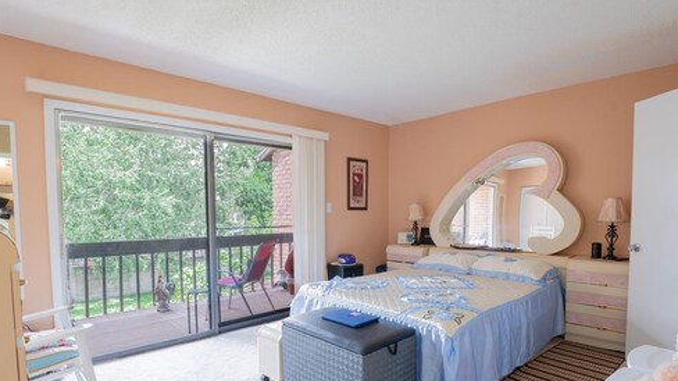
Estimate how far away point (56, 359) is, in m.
1.982
